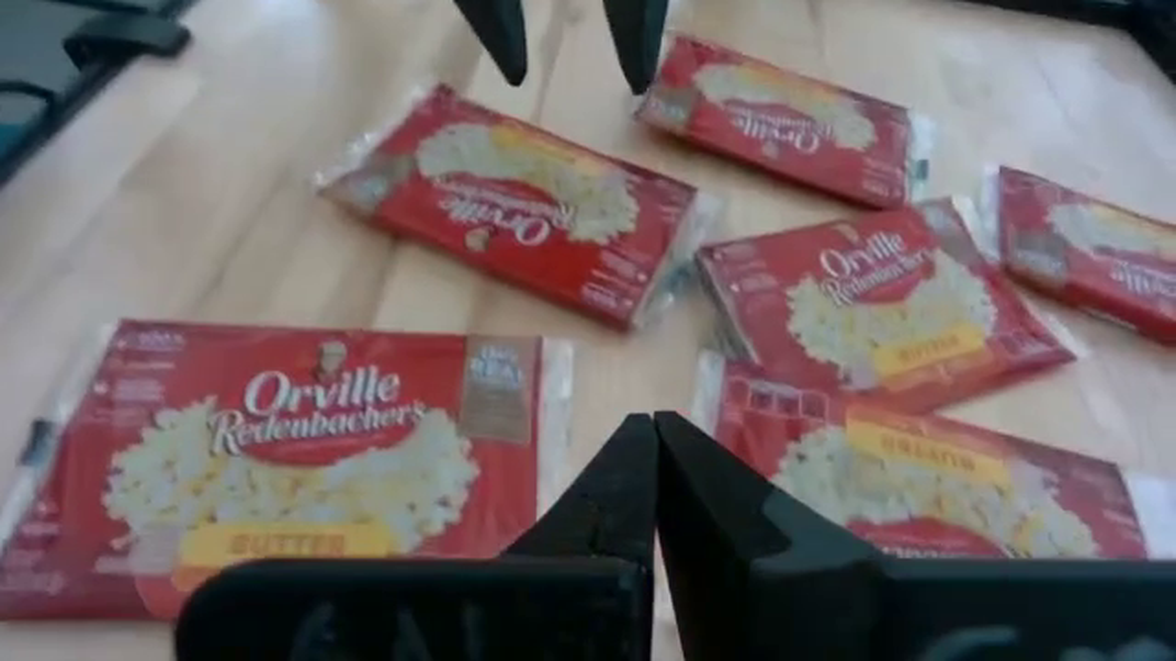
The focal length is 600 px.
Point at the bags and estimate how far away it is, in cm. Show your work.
Location: (315, 450)
Edge pixels: (45, 470), (537, 470)
Span in pixels = 537 - 45 = 492 px
True span ≈ 16.0 cm
Distance = focal length · true span / span in pixels = 600 · 16.0 / 492 = 19.5 cm
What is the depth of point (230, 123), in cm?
31.8
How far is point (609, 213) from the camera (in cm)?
29.0
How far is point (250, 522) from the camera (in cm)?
19.1
